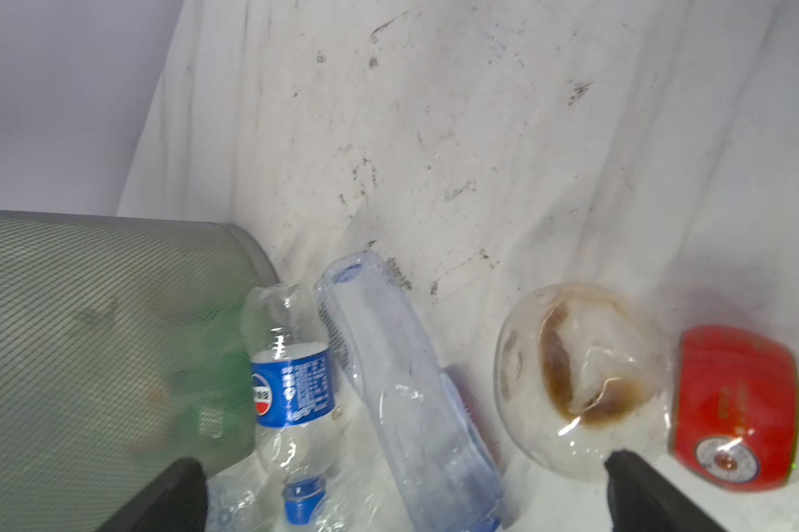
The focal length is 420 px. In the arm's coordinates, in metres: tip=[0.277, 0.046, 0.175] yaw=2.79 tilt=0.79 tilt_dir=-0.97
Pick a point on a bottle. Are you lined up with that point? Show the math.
Bottle: pixel (715, 398)
Where the gripper would land, going straight down: (594, 326)
Error right in the image ≈ 0.053 m
Error up in the image ≈ -0.006 m
Image right, in the arm's axes = (cos(yaw), sin(yaw)) = (cos(2.79), sin(2.79)) = (-0.939, 0.344)
Image up, in the arm's axes = (-sin(yaw), cos(yaw)) = (-0.344, -0.939)
Move = error right × image right + error up × image up = 0.053 × (-0.939, 0.344) + (-0.006) × (-0.344, -0.939) = (-0.048, 0.024) m
Target = tip + move = (0.277, 0.046) + (-0.048, 0.024) = (0.229, 0.070) m
Distance to move = √((-0.048)² + 0.024²) = 0.054 m
Lined up (within 0.02 m)? 0.054 ≥ 0.02, so no
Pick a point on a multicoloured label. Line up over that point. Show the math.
Multicoloured label: pixel (292, 384)
Where the gripper would land, going straight down: (594, 326)
Error right in the image ≈ -0.177 m
Error up in the image ≈ -0.054 m
Image right, in the arm's axes = (cos(yaw), sin(yaw)) = (cos(2.79), sin(2.79)) = (-0.939, 0.344)
Image up, in the arm's axes = (-sin(yaw), cos(yaw)) = (-0.344, -0.939)
Move = error right × image right + error up × image up = -0.177 × (-0.939, 0.344) + (-0.054) × (-0.344, -0.939) = (0.185, -0.010) m
Target = tip + move = (0.277, 0.046) + (0.185, -0.010) = (0.462, 0.036) m
Distance to move = √(0.185² + (-0.010)²) = 0.185 m
Already lined up (within 0.02 m)? 0.185 ≥ 0.02, so no
